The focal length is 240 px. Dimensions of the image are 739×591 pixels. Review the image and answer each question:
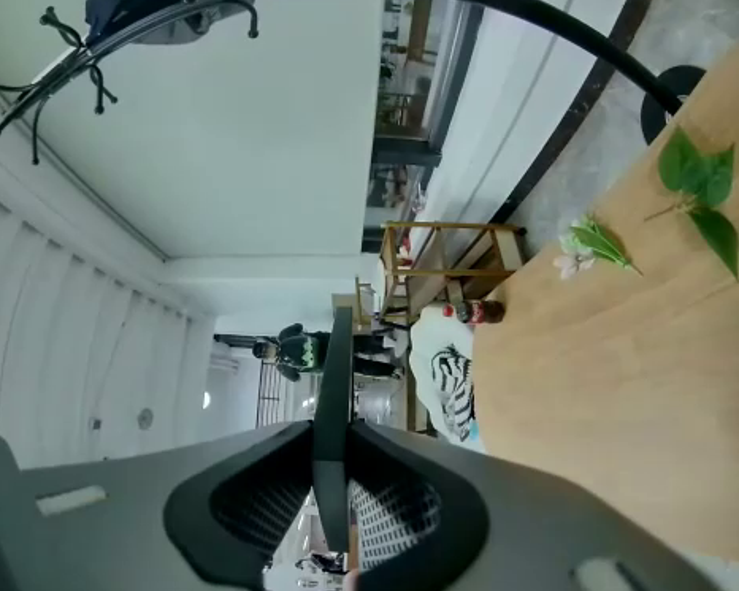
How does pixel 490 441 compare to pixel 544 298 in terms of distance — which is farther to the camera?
pixel 490 441

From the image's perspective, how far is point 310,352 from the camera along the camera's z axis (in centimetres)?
228.5

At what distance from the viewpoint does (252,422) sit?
21.270 feet

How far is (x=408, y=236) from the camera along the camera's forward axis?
6.098 ft

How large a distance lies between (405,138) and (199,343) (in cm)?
319.2

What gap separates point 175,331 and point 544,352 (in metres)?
3.358

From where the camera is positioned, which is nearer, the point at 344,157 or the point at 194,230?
the point at 344,157

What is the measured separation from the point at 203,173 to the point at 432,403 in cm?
196.7

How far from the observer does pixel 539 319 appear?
49.7cm

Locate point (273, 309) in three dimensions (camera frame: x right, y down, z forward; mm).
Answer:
(-1093, 158, 2593)

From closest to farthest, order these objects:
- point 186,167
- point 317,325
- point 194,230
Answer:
point 186,167 < point 194,230 < point 317,325

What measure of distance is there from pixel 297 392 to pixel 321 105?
7667mm

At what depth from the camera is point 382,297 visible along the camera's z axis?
1.321 meters

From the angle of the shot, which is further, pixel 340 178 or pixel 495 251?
pixel 340 178

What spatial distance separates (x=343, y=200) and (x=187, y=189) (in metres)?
0.966

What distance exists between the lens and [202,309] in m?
2.586

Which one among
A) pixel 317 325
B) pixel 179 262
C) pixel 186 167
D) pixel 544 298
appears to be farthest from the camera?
pixel 317 325

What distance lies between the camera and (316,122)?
0.933m

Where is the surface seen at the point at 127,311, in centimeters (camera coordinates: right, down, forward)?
(-229.8, 12.2, 162.1)

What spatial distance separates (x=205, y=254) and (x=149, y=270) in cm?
58.8

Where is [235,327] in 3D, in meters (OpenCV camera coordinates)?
(-2.083, 0.486, 3.362)

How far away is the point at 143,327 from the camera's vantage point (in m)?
1.828

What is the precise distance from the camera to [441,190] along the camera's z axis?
4.021ft
